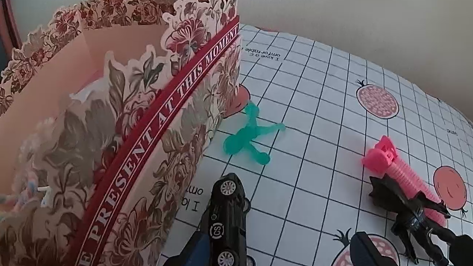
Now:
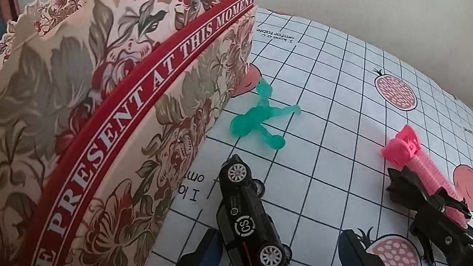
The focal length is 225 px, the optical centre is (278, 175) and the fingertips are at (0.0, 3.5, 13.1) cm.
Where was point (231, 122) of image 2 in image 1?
[224, 142]
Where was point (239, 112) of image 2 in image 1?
[231, 132]
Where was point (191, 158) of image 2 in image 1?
[191, 175]
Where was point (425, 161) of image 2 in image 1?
[403, 167]
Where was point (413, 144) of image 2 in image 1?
[391, 152]
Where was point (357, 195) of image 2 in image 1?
[336, 201]
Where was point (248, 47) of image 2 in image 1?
[236, 72]
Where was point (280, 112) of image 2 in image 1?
[266, 131]
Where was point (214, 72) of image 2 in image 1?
[207, 102]
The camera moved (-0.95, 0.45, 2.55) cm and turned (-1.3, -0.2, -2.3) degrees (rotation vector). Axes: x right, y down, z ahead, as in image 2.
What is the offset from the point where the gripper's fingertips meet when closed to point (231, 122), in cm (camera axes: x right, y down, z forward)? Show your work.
Same point in image 1: (224, 142)
Lens distortion: small
Without the rotation = (224, 142) rotated by (1.3, 0.2, 2.3) degrees = (226, 135)
Shift in y = 135 − 122 = 13 px
Pixels from centre = 135 − 175 = -40 px
Depth = (focal length × move down − pixels from centre × move ahead) / shift = (225 × 0.45 − (-40) × 2.55) / 13 = (101.25 − (-102)) / 13 = 203.25 / 13 = 15.6 cm
Right of the camera = (x − centre x) × depth / focal length = (231 − 278) × 15.6 / 225 = -3.3 cm
Down from the camera = (y − centre y) × depth / focal length = (122 − 175) × 15.6 / 225 = -3.7 cm
From the fingertips = (right, down, depth) − fingertips = (-3.3, -3.7, 15.6) − (0.0, 3.5, 13.1) = (-3.3, -7.2, 2.5) cm
Between the fingers? no
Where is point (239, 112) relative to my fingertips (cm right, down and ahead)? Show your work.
Same point in image 1: (231, 132)
Lens distortion: small
Without the rotation = (231, 132) rotated by (1.3, 0.2, 2.3) degrees = (233, 125)
Shift in y = 125 − 112 = 13 px
Pixels from centre = 125 − 175 = -50 px
Depth = (focal length × move down − pixels from centre × move ahead) / shift = (225 × 0.45 − (-50) × 2.55) / 13 = (101.25 − (-127.5)) / 13 = 228.75 / 13 = 17.6 cm
Right of the camera ≈ -3.1 cm
Down from the camera ≈ -5.1 cm
From the fingertips = (right, down, depth) − fingertips = (-3.1, -5.1, 17.6) − (0.0, 3.5, 13.1) = (-3.1, -8.6, 4.5) cm
Between the fingers? no
